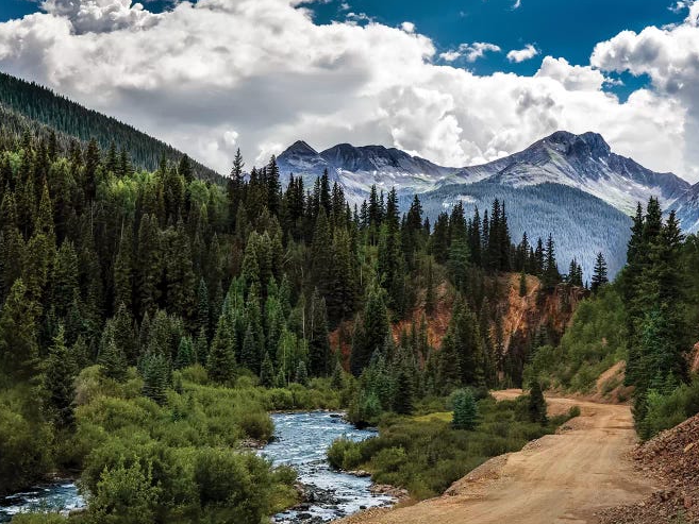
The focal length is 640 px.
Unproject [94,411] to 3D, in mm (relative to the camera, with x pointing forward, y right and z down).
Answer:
(48087, -19152, 11259)

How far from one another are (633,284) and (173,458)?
6279cm

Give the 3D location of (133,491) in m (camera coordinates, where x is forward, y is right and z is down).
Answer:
(19.41, -6.55, 6.97)

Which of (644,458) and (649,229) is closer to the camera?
(644,458)

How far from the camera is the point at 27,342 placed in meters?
59.8

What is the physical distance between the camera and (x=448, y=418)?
192ft

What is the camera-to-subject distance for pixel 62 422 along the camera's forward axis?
133ft

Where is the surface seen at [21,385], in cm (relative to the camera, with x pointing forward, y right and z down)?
(4743, -2419, 912)

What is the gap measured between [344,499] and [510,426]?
18.6m

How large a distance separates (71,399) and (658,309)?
41.3 metres

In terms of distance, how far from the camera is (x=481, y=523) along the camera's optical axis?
2041 cm

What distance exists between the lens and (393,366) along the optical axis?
3065 inches

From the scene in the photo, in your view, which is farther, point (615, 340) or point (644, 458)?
point (615, 340)

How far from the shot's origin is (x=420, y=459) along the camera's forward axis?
3658cm

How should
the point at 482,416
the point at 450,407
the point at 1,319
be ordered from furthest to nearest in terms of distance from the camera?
the point at 1,319
the point at 450,407
the point at 482,416

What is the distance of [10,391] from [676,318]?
45083 millimetres

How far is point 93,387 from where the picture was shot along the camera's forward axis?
52968 millimetres

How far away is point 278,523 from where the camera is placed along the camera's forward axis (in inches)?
1044

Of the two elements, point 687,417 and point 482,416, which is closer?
point 687,417

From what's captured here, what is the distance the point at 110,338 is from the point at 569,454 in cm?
6048

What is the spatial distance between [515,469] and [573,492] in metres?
5.89

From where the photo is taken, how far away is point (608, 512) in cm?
1988

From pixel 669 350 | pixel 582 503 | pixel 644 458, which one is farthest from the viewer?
pixel 669 350
